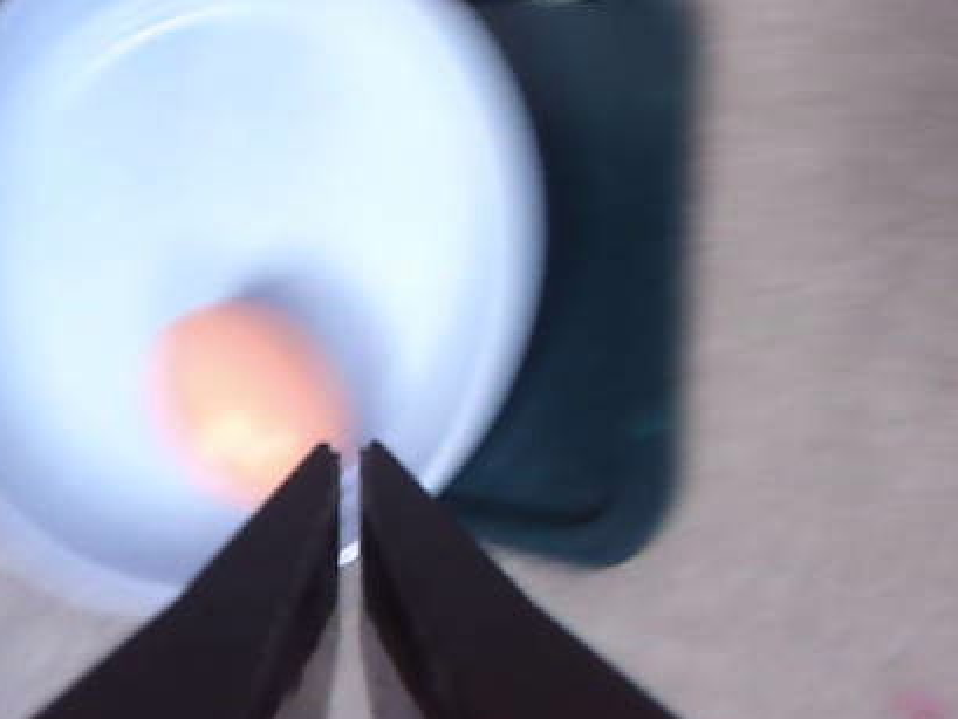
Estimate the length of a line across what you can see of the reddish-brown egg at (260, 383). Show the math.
Physical size ≈ 4.8 cm
Opposite edges: (171, 441), (319, 347)
Size in pixels = sqrt((319 - 171)^2 + (441 - 347)^2) = 175 px
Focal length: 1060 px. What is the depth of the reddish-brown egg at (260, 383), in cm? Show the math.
Distance = focal length * physical size / size in pixels = 1060 * 4.8 / 175 = 29.1 cm
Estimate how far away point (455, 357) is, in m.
0.28
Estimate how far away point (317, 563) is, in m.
0.09
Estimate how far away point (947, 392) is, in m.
0.25
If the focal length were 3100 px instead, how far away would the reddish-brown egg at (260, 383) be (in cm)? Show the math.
Distance = focal length * physical size / size in pixels = 3100 * 4.8 / 175 = 85.0 cm
